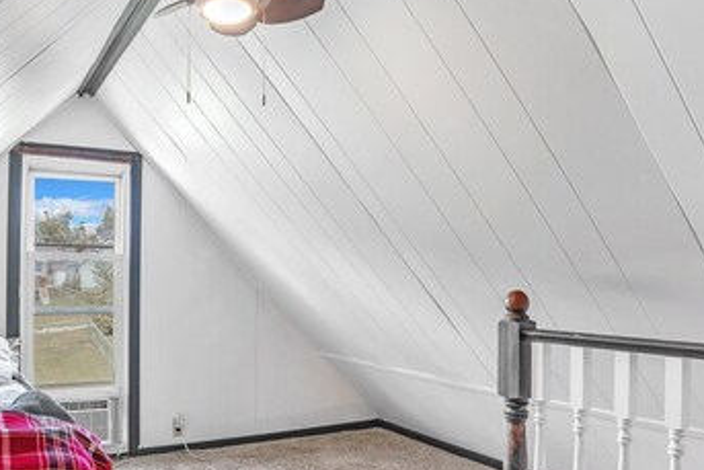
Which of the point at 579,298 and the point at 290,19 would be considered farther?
the point at 579,298

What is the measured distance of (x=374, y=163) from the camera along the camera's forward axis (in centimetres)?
244

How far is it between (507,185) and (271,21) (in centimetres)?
90

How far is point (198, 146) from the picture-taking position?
3318mm

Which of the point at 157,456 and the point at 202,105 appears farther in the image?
the point at 157,456

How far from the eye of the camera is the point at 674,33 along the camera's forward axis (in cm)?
148

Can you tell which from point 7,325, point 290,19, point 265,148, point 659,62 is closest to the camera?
point 659,62

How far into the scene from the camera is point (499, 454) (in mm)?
3703

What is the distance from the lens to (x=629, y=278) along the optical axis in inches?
83.2

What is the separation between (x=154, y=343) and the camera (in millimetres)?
3945

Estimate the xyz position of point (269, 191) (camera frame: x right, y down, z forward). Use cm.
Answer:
(-43, -22, 317)

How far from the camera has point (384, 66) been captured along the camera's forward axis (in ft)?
6.74

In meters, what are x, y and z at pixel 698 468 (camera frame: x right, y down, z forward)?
(1.35, 0.94, 2.61)

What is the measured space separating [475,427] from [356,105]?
7.21 ft

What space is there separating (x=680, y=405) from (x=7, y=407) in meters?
2.18

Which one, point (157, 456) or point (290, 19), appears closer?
point (290, 19)

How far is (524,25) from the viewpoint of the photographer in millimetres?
1655

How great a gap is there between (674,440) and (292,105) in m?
1.72

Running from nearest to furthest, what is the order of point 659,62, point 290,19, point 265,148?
point 659,62
point 290,19
point 265,148

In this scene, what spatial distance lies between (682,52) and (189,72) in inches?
77.0

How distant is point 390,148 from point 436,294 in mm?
834

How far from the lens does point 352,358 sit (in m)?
4.19

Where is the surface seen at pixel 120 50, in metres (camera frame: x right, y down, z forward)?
(-1.14, -0.90, 2.96)
